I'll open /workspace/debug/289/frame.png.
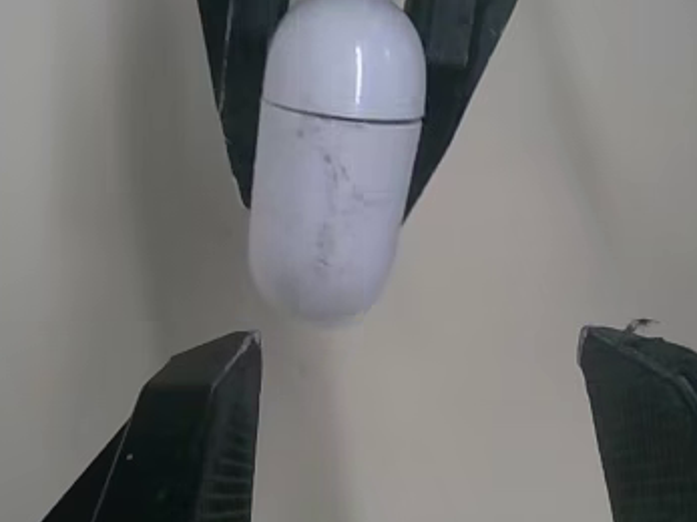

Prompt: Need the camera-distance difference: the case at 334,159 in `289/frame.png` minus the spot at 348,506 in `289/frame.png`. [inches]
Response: Approximately -3.7 in

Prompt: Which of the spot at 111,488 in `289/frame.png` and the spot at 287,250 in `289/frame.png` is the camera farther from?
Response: The spot at 287,250 in `289/frame.png`

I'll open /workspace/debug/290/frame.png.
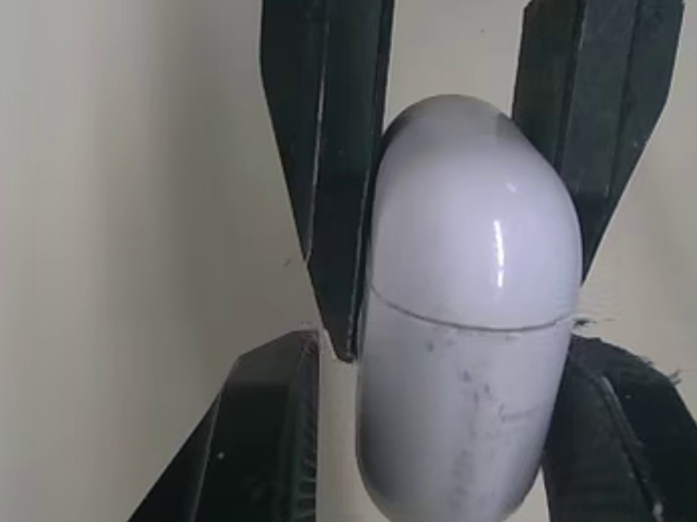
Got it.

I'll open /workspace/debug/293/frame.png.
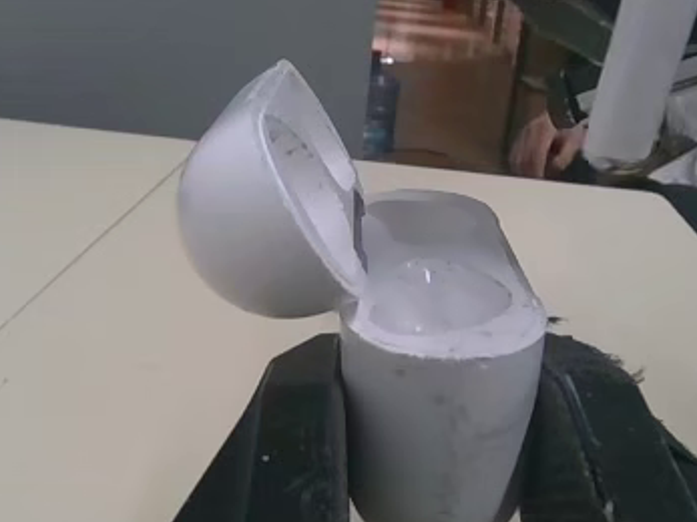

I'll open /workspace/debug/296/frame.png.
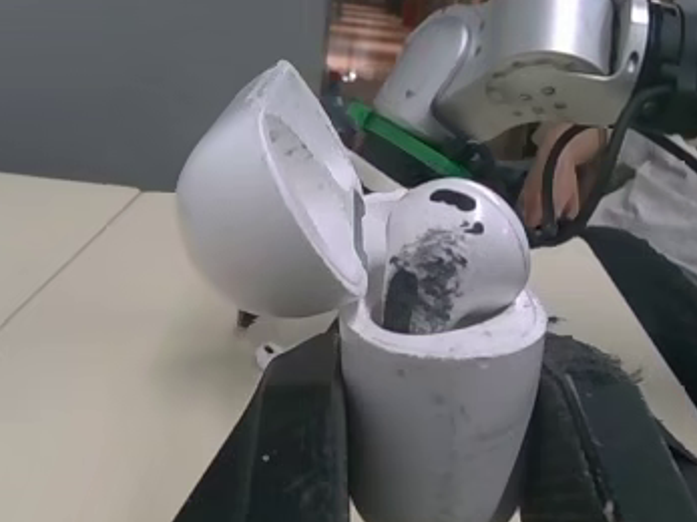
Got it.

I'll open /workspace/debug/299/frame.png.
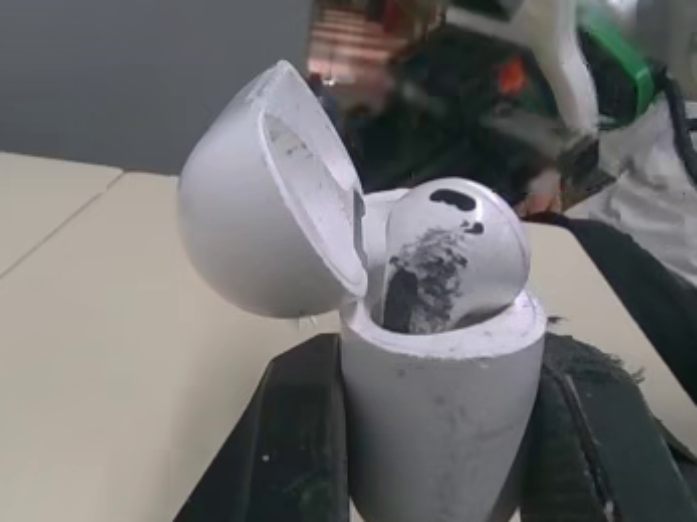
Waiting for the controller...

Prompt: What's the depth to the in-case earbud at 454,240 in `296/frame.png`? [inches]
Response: Approximately 2.9 in

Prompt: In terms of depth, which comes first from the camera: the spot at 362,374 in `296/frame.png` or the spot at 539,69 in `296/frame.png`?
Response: The spot at 362,374 in `296/frame.png`

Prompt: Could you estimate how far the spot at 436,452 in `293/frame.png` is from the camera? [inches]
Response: Approximately 3.0 in

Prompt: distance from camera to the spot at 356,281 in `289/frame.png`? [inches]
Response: Approximately 4.0 in

